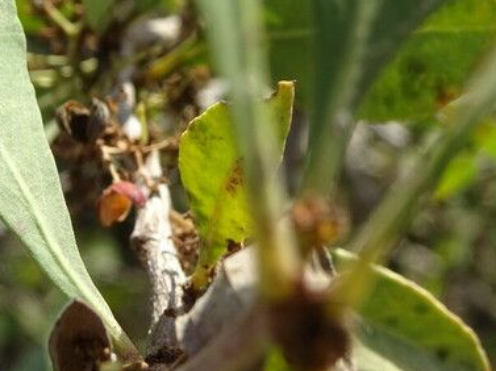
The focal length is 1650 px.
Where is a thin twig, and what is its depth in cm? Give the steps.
Pixel: (158, 245)
Opposite edges: (150, 151), (161, 342)
Span in pixels = sqrt((161 - 150)^2 + (342 - 151)^2) = 191 px
Physical span ≈ 2.1 cm
Depth = focal length * physical span / span in pixels = 1650 * 2.1 / 191 = 18.1 cm
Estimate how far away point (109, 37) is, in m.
0.220
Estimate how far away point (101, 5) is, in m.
0.214
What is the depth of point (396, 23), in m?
0.145
